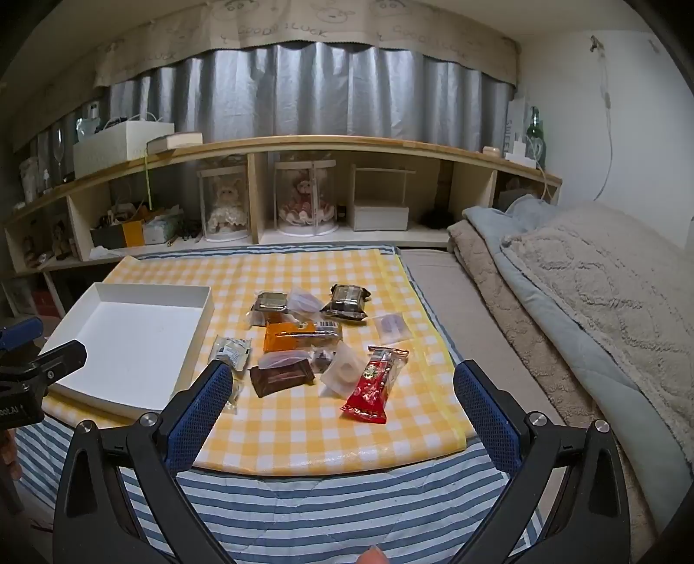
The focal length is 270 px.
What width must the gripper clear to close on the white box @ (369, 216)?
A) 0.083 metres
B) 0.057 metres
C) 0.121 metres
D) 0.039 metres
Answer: A)
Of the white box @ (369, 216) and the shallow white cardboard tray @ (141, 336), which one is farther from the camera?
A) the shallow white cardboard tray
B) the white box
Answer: B)
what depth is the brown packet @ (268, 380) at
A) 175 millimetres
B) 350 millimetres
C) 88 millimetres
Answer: B)
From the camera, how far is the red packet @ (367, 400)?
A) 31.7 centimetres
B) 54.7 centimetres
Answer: A)
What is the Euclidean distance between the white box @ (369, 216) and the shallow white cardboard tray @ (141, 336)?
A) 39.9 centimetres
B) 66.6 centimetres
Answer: B)
